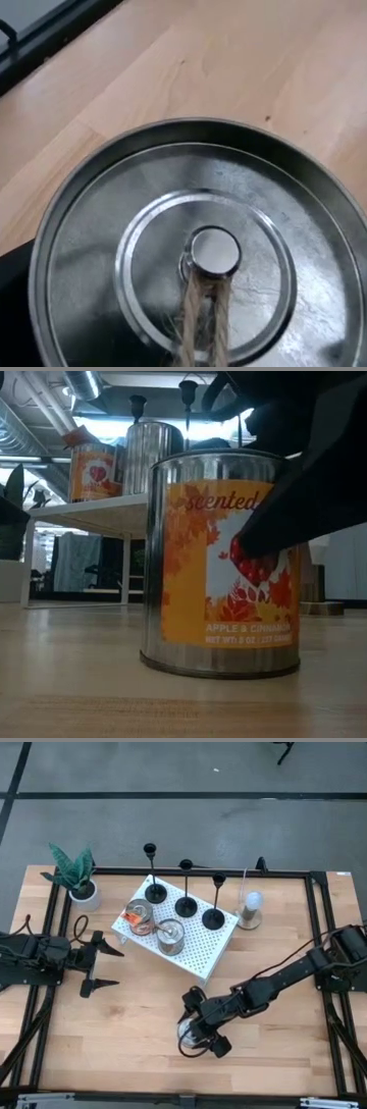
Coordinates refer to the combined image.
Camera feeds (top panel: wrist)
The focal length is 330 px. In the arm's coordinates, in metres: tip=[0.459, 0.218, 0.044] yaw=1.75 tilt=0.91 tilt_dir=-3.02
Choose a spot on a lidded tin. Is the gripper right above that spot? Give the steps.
Lidded tin: pixel (211, 254)
Spot straight below the gripper: (195, 238)
Offset right in the image ≈ -0.003 m
Offset up in the image ≈ -0.016 m
Image right, in the arm's axes = (cos(yaw), sin(yaw)) = (cos(1.75), sin(1.75)) = (-0.178, 0.984)
Image up, in the arm's axes = (-sin(yaw), cos(yaw)) = (-0.984, -0.178)
Move = offset right × image right + offset up × image up = -0.003 × (-0.178, 0.984) + (-0.016) × (-0.984, -0.178) = (0.016, 0.000) m
Goal = tip + move = (0.459, 0.218) + (0.016, 0.000) = (0.475, 0.218) m
Distance to move = √(0.016² + 0.000²) = 0.016 m
Lined up (within 0.02 m)? 0.016 < 0.02, so yes
